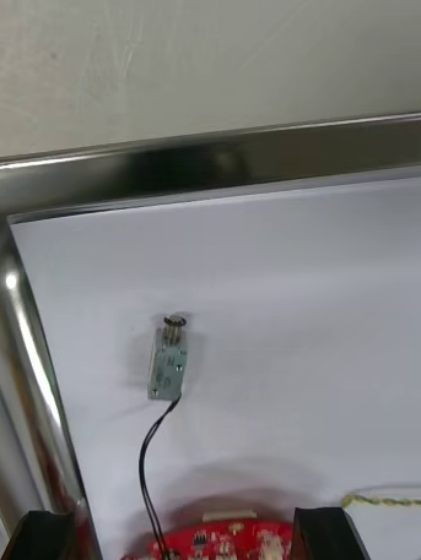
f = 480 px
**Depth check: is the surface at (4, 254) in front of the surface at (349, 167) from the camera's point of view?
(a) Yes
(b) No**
b

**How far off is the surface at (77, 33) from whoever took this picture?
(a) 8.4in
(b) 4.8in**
b

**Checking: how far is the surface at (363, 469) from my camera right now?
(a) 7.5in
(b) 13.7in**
a

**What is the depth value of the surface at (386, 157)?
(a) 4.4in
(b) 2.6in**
a

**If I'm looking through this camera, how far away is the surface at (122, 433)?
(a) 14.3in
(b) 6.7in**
b

